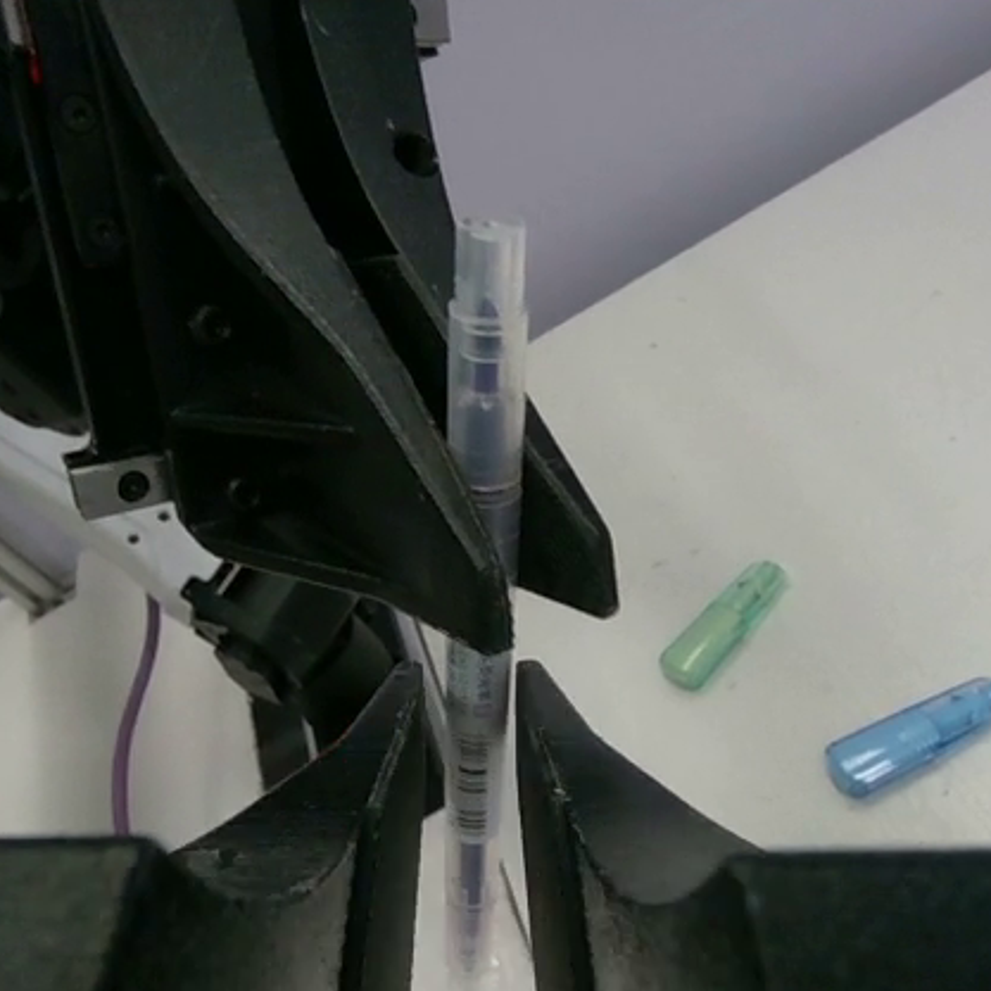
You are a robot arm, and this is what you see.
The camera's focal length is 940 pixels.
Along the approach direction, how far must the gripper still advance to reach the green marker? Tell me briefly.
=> The green marker: 214 mm.
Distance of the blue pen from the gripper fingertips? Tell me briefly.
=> Around 336 mm, I'd say.
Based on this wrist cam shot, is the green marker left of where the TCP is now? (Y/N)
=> N
